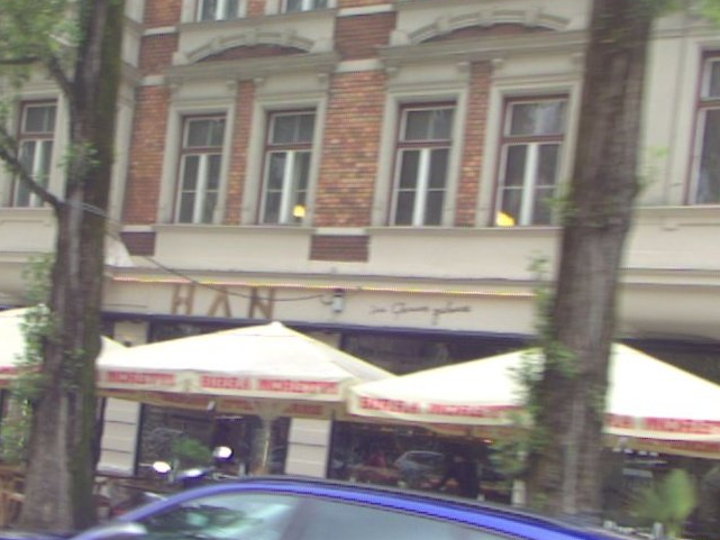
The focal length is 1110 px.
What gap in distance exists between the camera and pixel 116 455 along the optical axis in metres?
20.1

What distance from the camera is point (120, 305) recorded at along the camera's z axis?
811 inches

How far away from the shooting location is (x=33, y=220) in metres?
20.1

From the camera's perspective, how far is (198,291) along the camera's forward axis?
65.4ft

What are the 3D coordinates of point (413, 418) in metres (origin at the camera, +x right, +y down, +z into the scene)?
(0.53, 1.42, 11.18)

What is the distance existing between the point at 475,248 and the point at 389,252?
4.67 ft

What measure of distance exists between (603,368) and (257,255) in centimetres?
1077

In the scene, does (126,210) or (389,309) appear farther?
(126,210)

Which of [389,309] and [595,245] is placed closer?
[595,245]

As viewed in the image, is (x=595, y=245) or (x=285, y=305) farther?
(x=285, y=305)

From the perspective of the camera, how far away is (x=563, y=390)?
31.5ft

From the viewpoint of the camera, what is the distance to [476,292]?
17.9 meters

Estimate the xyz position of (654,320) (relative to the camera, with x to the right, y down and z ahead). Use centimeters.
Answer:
(387, 70, 1568)

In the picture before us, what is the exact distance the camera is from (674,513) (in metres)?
9.99

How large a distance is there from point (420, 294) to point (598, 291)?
28.6 feet

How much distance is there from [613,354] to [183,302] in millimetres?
11644

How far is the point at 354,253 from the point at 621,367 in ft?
26.0

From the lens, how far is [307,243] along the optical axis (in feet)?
63.3

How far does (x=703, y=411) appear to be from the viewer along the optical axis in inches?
403

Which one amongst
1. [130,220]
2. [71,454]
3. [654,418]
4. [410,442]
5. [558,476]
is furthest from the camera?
[410,442]

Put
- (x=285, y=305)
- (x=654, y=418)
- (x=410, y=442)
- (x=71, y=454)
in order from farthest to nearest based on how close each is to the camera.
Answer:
(x=410, y=442) > (x=285, y=305) > (x=71, y=454) > (x=654, y=418)

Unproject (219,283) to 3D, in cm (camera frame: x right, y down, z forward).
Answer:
(-249, 21, 1973)

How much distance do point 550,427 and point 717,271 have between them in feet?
21.0
